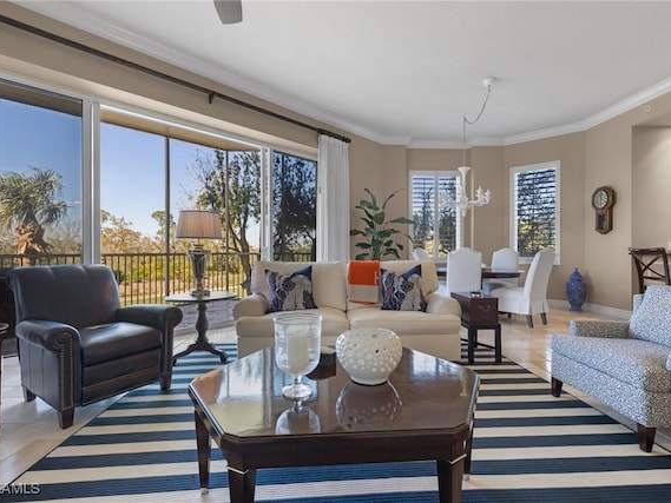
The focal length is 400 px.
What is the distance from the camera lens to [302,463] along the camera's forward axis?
1.29 meters

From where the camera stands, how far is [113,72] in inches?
141

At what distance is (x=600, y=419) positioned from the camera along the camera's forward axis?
2439 mm

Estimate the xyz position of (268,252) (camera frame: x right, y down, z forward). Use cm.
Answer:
(-92, 2, 547)

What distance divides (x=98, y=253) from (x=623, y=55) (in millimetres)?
5531

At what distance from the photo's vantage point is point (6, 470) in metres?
1.88

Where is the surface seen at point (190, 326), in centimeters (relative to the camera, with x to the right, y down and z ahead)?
(-185, 96, 513)

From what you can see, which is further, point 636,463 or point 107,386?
point 107,386

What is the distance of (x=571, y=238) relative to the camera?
6545mm

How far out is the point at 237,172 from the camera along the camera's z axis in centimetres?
623

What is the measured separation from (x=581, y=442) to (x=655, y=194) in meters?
4.88

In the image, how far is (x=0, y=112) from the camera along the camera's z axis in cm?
329

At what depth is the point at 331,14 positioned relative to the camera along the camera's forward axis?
3313 millimetres

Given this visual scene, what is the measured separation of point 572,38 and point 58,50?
14.6 feet

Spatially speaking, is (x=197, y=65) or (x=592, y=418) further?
(x=197, y=65)

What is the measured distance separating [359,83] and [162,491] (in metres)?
4.43

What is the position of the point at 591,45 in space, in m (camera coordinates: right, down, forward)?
(2.44, -1.97, 3.83)

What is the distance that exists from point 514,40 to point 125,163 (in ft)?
16.2

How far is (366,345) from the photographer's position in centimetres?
170

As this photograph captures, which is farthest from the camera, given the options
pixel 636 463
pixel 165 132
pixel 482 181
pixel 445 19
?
pixel 482 181

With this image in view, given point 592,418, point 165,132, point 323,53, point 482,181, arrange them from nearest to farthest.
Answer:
1. point 592,418
2. point 323,53
3. point 165,132
4. point 482,181

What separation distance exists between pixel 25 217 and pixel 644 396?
4575mm

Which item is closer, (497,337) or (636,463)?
(636,463)
